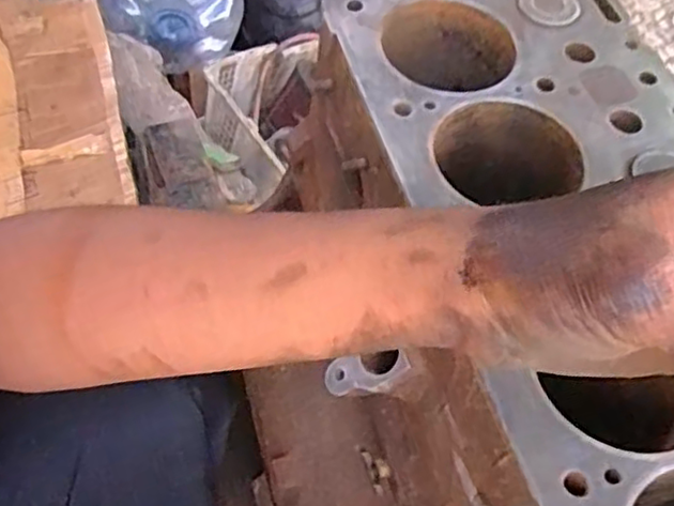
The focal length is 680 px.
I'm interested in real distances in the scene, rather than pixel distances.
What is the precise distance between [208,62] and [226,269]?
42.17 inches

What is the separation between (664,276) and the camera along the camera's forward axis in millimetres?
188

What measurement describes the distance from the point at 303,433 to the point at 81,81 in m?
0.606

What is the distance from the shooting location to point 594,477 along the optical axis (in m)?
0.290

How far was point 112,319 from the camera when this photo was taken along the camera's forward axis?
27.8 centimetres

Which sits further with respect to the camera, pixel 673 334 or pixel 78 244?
pixel 78 244

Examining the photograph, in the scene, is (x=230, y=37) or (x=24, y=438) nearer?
(x=24, y=438)

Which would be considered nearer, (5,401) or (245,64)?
(5,401)

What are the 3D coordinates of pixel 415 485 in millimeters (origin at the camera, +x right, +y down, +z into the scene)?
(50, 148, 432)

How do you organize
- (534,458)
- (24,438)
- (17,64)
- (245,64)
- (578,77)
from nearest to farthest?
(534,458), (24,438), (578,77), (17,64), (245,64)

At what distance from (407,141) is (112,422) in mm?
218

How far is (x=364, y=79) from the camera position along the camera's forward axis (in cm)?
40.4

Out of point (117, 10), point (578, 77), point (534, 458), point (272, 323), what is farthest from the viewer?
point (117, 10)

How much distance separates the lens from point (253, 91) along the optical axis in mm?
1422

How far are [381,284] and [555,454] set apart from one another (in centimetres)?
11.6

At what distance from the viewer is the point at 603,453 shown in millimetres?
295

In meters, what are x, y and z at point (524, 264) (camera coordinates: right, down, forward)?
(0.055, 0.004, 0.212)

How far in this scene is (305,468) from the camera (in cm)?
55.1

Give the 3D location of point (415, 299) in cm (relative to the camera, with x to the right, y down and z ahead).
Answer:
(2.7, 1.7, 24.6)

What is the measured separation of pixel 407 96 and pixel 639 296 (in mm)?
233

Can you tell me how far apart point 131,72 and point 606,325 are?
3.337 feet

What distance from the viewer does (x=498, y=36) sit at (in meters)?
0.451

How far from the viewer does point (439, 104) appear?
1.306 feet
